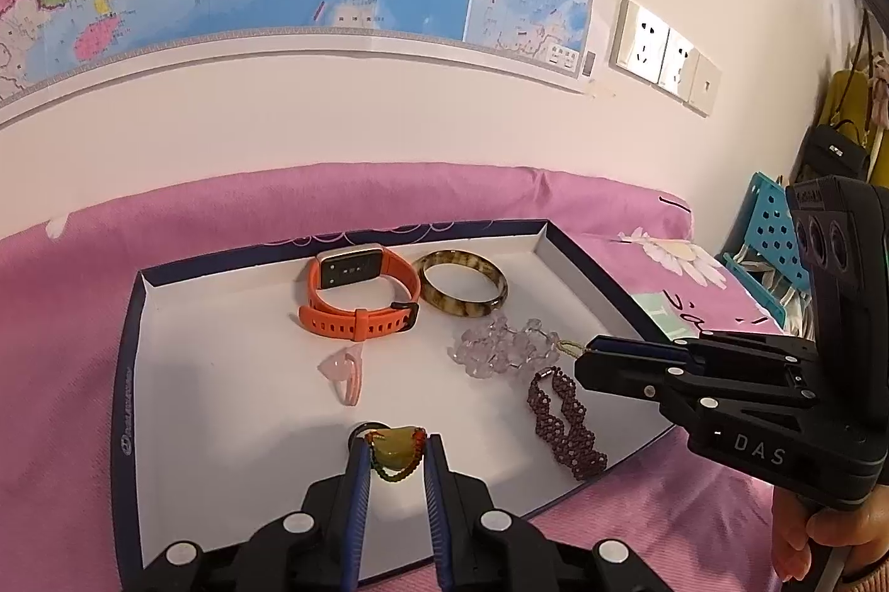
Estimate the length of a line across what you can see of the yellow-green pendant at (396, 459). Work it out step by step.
True size ≈ 1.7 cm
Edges: (394, 429), (399, 480)
Size in the image = √((399 - 394)² + (480 - 429)²) = 51 px
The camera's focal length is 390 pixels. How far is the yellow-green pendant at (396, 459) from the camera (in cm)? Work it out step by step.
Depth = focal length × true size / size in the image = 390 × 1.7 / 51 = 13.0 cm
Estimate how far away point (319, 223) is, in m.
0.29
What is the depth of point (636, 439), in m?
0.18
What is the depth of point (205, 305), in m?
0.21
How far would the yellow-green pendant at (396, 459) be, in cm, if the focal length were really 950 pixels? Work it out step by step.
Depth = focal length × true size / size in the image = 950 × 1.7 / 51 = 31.7 cm
